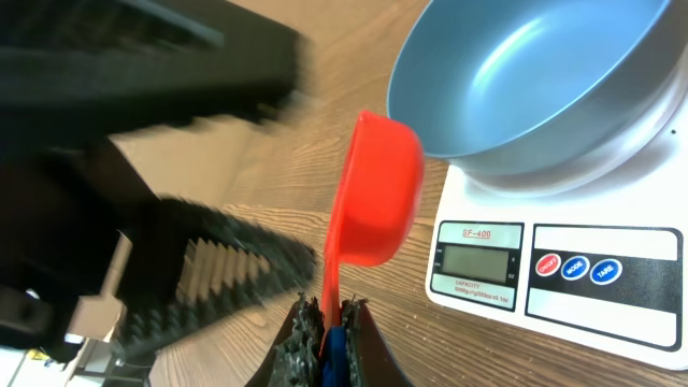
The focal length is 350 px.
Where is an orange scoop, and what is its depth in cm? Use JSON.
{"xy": [378, 191], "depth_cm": 11.7}
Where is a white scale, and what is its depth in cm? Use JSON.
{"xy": [557, 253], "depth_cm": 20.1}
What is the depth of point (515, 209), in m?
0.229
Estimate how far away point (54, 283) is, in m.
0.119
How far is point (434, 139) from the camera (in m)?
0.253
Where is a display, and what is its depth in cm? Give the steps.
Pixel: (474, 262)
Opposite edges: (473, 277), (476, 249)
Apparent size = √((476 - 473)² + (277 - 249)²) = 28 px
Real size ≈ 1.9 cm
Depth = focal length · real size / apparent size = 350 · 1.9 / 28 = 23.8 cm
